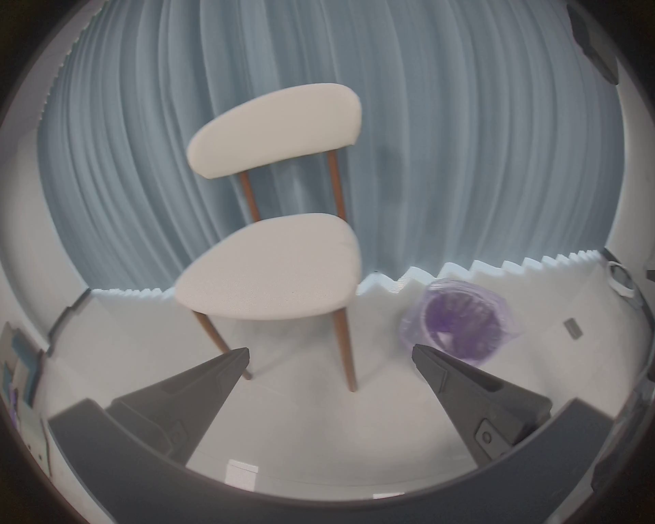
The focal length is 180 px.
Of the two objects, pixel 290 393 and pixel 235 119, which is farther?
pixel 290 393

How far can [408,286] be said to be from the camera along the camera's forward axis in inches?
31.89

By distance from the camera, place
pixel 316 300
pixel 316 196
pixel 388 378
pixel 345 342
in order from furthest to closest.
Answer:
pixel 316 196 → pixel 388 378 → pixel 345 342 → pixel 316 300

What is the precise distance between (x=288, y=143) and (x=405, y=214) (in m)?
0.455

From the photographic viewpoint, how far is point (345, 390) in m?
0.496

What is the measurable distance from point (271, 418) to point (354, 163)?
0.865 m

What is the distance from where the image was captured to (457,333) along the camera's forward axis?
0.459 meters

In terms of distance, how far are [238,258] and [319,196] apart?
387 mm

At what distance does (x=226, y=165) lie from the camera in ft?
1.396

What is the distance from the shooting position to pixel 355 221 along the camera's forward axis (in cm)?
63.9

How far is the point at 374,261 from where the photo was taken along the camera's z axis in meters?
0.832

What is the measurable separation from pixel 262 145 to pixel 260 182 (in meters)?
0.212

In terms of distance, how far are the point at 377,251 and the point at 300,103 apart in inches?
25.10

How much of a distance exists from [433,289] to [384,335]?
28.1 cm

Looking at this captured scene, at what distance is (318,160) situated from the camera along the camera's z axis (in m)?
0.565

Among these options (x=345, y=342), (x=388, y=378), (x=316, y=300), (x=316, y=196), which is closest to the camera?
(x=316, y=300)

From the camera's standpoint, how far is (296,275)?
0.303 m

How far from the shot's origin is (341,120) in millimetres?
338

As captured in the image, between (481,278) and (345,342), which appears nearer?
(345,342)

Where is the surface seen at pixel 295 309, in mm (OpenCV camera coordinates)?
(-47, 69, 250)

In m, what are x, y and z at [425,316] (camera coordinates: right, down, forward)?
(0.254, 0.141, 0.414)

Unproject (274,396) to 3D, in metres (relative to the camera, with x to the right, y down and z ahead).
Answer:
(-0.180, 0.457, 0.500)
